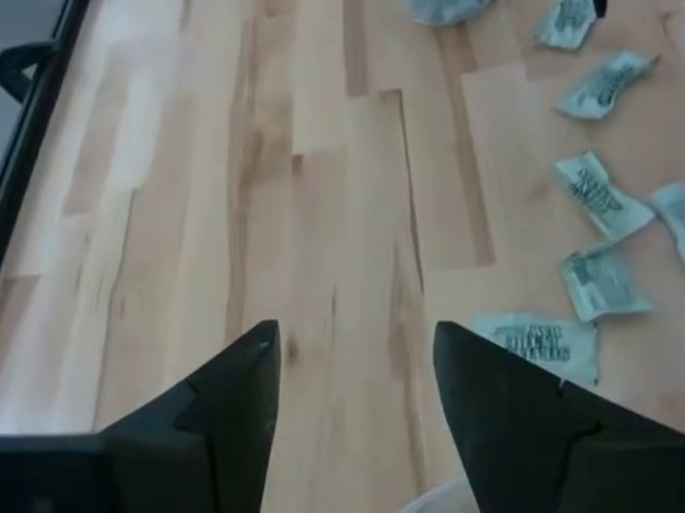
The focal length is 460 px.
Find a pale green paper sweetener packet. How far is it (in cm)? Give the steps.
Pixel: (592, 270)
Endpoints: (591, 250), (615, 314)
Apparent size = √((615 - 591)² + (314 - 250)²) = 68 px
True size ≈ 3.7 cm
Distance = focal length × true size / apparent size = 460 × 3.7 / 68 = 25.0 cm
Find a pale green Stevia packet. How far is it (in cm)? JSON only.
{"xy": [590, 100], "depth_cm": 29.7}
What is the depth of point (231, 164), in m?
0.37
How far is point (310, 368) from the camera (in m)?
0.28
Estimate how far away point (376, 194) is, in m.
0.32
